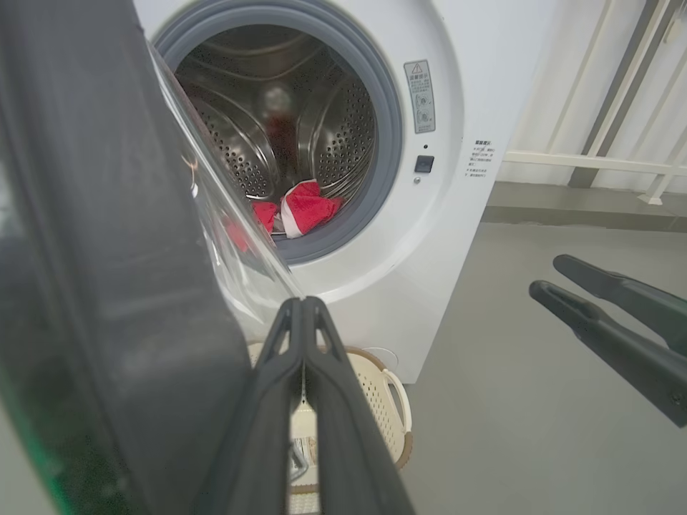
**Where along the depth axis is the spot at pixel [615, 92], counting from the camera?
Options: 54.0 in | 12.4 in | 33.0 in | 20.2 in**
54.0 in

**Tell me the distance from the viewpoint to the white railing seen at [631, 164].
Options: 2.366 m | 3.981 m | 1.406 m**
1.406 m

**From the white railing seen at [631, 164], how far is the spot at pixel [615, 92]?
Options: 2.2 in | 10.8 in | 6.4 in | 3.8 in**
10.8 in

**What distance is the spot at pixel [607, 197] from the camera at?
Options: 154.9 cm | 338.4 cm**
154.9 cm

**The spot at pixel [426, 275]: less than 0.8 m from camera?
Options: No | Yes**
Yes

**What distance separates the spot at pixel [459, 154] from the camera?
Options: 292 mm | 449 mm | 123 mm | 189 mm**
449 mm

